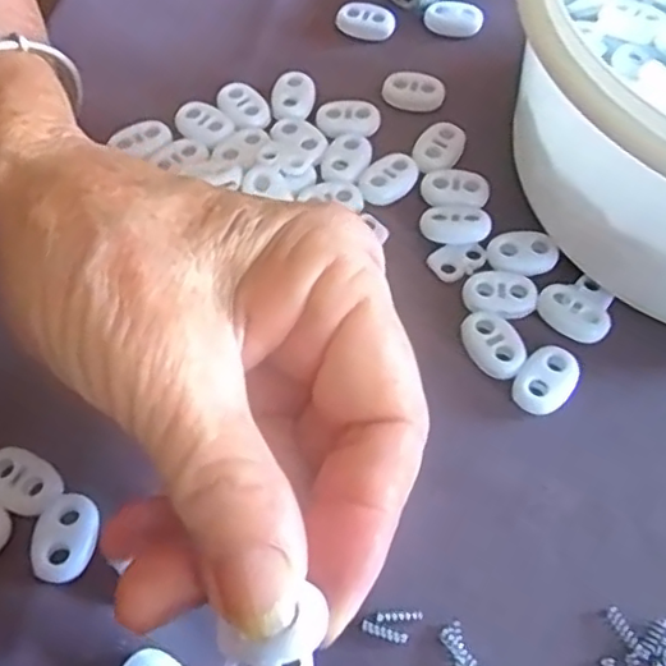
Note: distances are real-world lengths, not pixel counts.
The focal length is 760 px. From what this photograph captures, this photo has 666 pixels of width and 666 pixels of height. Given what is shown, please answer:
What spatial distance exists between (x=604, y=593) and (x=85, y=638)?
13.0 centimetres

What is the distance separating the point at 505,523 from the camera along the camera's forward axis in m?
0.20

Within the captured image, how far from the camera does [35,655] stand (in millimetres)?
186

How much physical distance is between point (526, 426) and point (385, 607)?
0.213ft

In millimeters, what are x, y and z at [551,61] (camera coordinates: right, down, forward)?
(54, -67, 188)

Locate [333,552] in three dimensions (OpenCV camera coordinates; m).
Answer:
(0.000, 0.041, 0.142)

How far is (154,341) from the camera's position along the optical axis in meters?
0.14

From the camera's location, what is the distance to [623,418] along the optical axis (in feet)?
0.71

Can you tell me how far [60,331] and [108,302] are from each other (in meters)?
0.01

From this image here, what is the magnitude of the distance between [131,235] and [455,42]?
0.640 ft

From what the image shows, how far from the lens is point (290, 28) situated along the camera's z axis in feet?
0.99

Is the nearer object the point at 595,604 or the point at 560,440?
the point at 595,604

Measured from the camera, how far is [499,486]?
0.675 ft

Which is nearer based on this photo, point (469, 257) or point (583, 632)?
point (583, 632)

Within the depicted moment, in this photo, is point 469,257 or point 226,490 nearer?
point 226,490

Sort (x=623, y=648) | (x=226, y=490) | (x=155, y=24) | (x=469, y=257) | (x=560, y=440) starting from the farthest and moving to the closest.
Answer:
1. (x=155, y=24)
2. (x=469, y=257)
3. (x=560, y=440)
4. (x=623, y=648)
5. (x=226, y=490)

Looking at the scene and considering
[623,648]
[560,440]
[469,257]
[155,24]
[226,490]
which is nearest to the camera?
[226,490]

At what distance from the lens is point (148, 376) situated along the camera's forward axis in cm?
14.1

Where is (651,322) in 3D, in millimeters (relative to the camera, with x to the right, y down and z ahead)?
(96, -3, 228)

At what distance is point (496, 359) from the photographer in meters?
0.22

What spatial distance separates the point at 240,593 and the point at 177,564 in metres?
0.02

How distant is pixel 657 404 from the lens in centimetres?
21.8

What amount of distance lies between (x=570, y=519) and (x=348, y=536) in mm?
86
